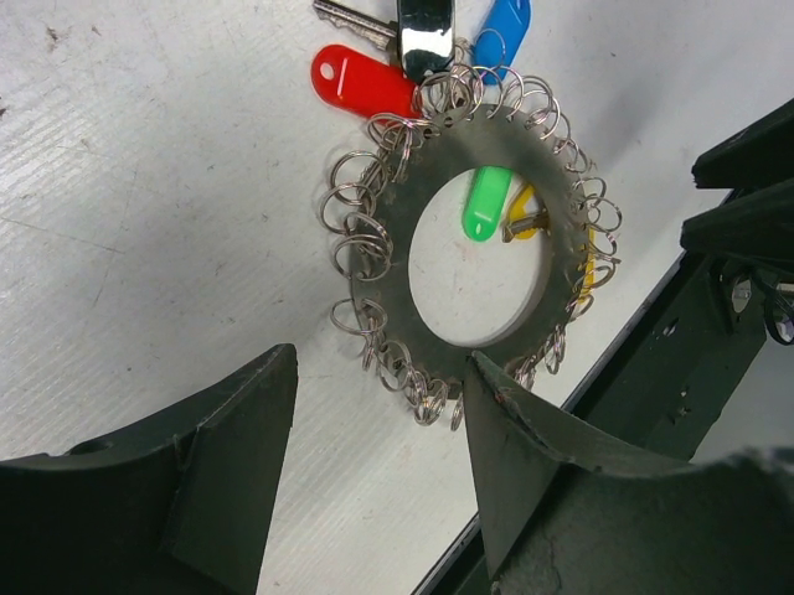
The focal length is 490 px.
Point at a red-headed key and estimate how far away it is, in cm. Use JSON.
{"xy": [351, 81], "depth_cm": 18.5}
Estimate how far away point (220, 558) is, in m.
0.089
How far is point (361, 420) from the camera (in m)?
0.217
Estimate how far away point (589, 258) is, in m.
0.265
